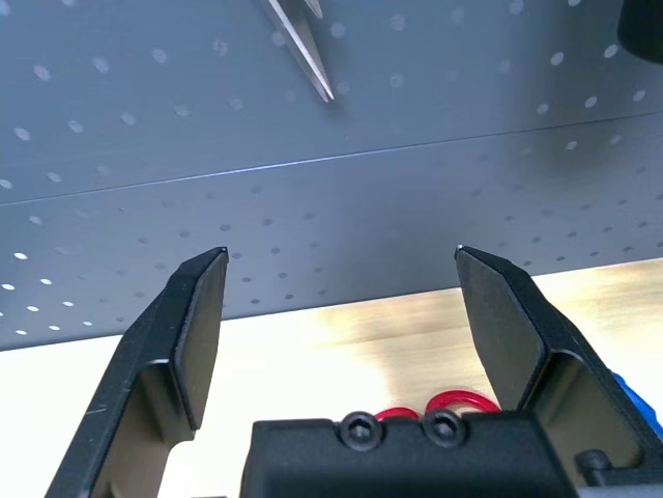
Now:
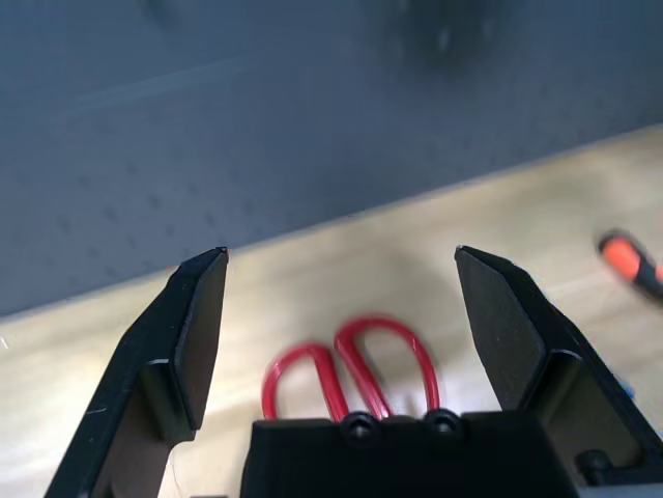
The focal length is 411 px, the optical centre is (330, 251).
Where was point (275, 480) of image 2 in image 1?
on the gripper
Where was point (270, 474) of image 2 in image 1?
on the gripper
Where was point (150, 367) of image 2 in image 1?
on the gripper
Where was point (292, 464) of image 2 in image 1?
on the gripper
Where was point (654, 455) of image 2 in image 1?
on the gripper
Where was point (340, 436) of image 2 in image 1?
on the gripper
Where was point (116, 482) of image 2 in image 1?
on the gripper
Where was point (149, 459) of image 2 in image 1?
on the gripper
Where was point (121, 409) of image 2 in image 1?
on the gripper
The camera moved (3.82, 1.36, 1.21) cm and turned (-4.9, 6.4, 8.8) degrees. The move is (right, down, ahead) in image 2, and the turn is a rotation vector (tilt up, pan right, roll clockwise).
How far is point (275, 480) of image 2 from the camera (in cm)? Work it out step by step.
In image 1: it moves with the camera, so can't triangulate
Depth: about 5.5 cm
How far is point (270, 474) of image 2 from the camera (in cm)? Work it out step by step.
In image 1: it moves with the camera, so can't triangulate
Depth: about 5.6 cm
